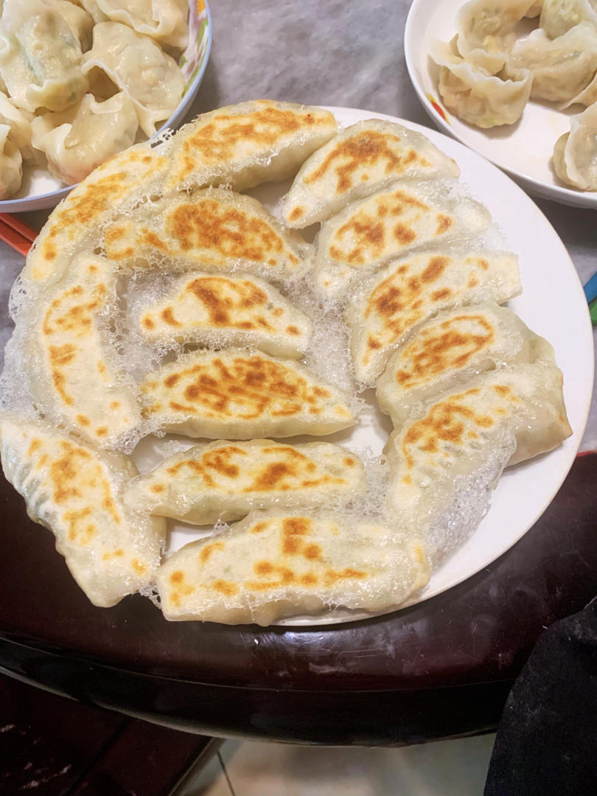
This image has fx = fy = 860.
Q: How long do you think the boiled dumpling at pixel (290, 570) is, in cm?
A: 10.3 cm
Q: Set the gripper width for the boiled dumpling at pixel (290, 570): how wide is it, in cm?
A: 3.9 cm
